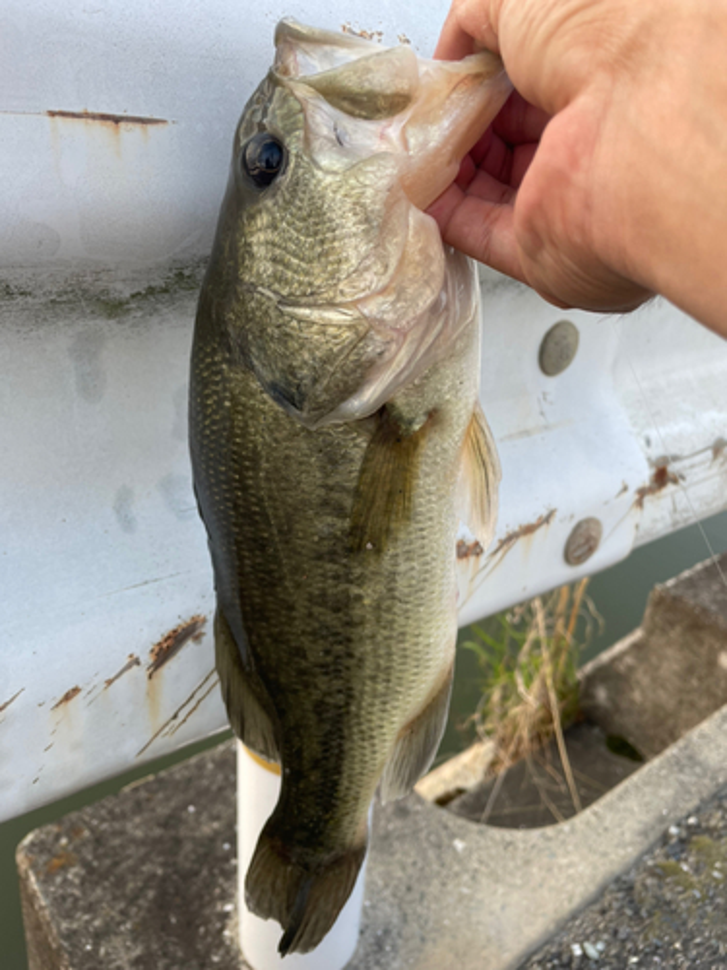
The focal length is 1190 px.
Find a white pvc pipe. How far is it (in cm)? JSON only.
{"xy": [268, 930], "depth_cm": 110.8}
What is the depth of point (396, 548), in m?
0.825
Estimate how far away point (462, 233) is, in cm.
81.2
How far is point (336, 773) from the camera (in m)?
0.878
